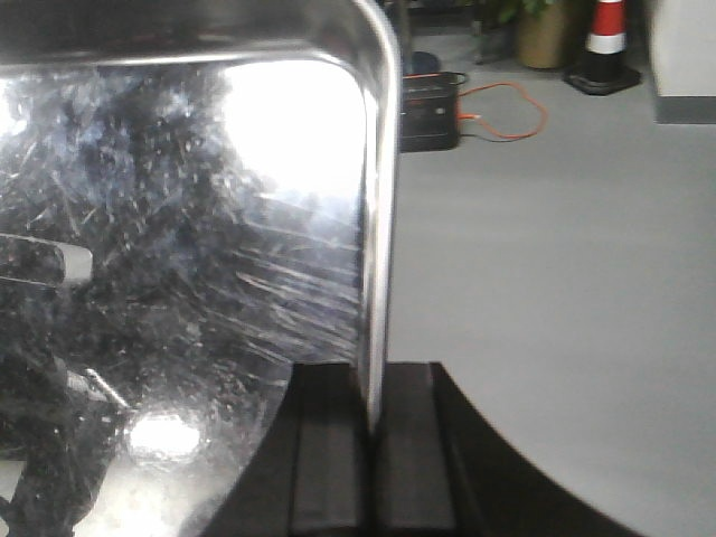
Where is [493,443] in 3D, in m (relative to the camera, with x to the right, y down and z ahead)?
(0.022, 0.031, 0.091)

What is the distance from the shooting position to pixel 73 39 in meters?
0.21

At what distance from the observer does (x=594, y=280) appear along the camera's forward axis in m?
1.53

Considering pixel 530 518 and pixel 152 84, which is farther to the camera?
pixel 152 84

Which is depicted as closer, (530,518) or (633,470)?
(530,518)

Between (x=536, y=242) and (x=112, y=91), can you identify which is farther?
(x=536, y=242)

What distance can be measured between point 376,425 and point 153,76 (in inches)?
6.47

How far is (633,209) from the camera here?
1.80m

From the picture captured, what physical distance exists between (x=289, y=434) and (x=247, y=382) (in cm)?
9.9

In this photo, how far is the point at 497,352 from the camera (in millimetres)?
1432

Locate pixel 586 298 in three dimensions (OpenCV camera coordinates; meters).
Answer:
(0.606, 0.127, 1.477)

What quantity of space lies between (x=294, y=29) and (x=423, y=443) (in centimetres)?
15.0

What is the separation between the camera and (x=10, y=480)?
0.708ft

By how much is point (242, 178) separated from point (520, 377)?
1.28m

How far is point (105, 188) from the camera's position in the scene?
0.21 m

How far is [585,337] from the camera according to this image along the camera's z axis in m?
1.38

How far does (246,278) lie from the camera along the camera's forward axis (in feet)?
0.64

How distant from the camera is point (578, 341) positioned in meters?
1.38

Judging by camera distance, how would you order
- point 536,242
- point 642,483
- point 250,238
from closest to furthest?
point 250,238, point 642,483, point 536,242

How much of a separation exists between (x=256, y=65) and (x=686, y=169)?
6.946 ft

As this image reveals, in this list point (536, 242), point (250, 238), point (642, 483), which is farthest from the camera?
point (536, 242)

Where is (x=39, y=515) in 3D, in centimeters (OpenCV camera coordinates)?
(-11.8, 9.9, 20.8)

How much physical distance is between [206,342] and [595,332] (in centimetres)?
136.0
